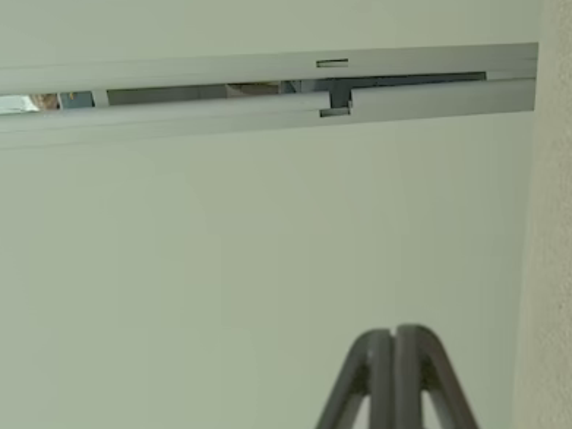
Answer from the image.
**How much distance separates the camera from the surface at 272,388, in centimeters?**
I'd say 100.0 cm.

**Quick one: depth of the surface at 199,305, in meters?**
Looks like 0.948 m.

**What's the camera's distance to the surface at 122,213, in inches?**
35.5 in from the camera.

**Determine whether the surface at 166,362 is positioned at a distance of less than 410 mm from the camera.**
no

